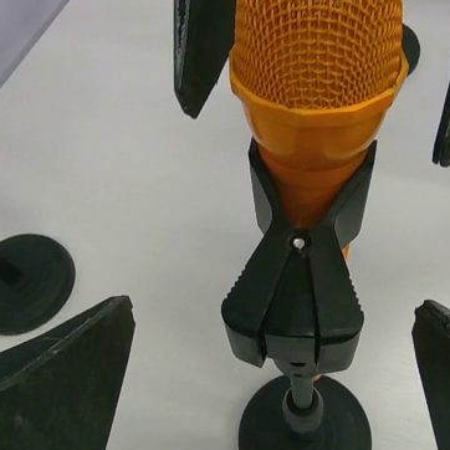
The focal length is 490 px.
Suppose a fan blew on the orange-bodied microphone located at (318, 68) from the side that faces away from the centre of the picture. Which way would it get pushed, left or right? Left.
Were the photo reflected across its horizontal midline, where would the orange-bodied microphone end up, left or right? Right.
